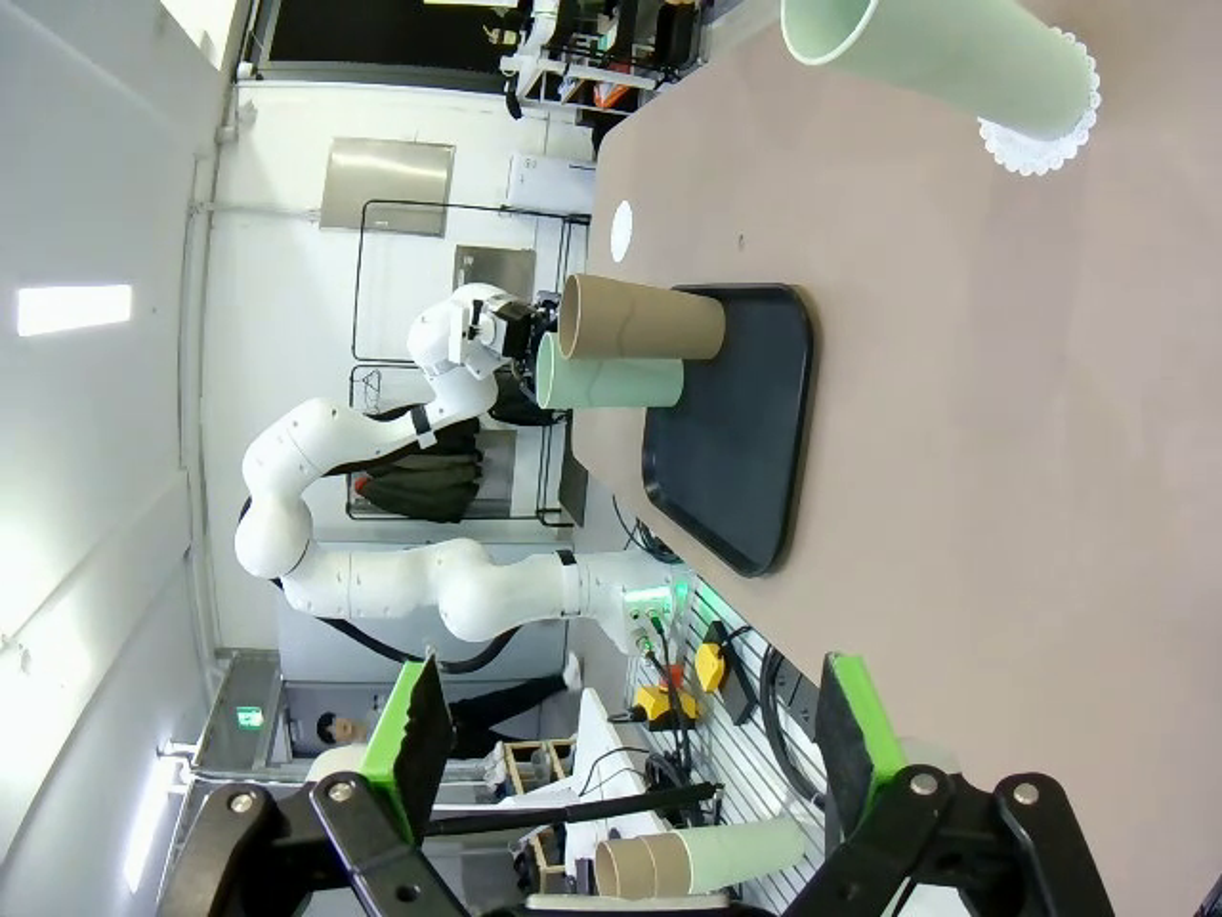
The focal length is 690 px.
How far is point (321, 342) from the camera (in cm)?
405.3
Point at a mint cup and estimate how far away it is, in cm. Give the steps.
Location: (566, 383)
Edge pixels: (537, 370), (682, 370)
Size in the image = 682 − 537 = 145 px
True size ≈ 16.5 cm
Distance from the camera = focal length × true size / size in the image = 690 × 16.5 / 145 = 78.5 cm
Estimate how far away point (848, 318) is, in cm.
49.7
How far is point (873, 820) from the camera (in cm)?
8.7
